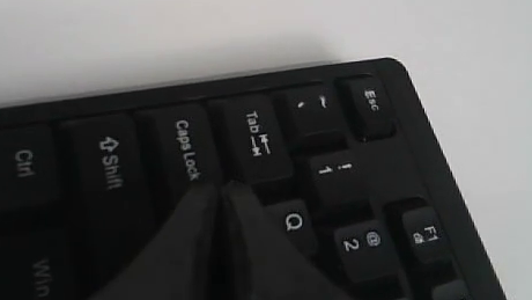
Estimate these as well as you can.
Does the ray from the fingers go within 3 centimetres of the keyboard @ (22, 206)? True or false? -> False
How far do the arm's fingertips sit from the key @ (12, 162)? Roughly is fine. -> 5 centimetres
Checking: how far is the keyboard @ (22, 206) from my camera right now? Roughly is fine. -> 12 centimetres
